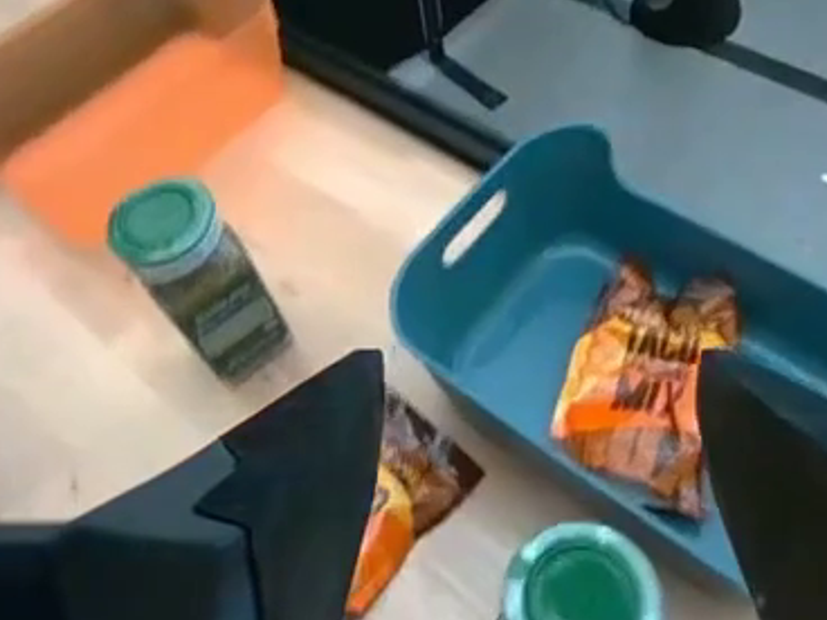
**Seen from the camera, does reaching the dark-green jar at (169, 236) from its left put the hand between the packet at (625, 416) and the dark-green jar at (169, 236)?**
No

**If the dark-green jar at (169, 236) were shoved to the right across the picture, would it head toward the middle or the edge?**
The middle

